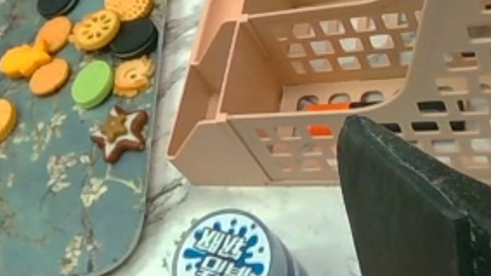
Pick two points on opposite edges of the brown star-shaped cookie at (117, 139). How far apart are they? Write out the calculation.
True size ≈ 4.7 cm
Endpoints: (116, 161), (120, 105)
Apparent size = sqrt((120 - 116)^2 + (161 - 105)^2) = 56 px
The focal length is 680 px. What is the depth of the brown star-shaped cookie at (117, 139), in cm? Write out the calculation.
Depth = focal length * true size / apparent size = 680 * 4.7 / 56 = 57.1 cm
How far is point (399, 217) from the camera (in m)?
0.106
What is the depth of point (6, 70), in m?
0.670
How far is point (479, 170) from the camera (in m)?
0.401
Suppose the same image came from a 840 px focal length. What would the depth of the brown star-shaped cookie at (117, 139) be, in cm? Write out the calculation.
Depth = focal length * true size / apparent size = 840 * 4.7 / 56 = 70.5 cm
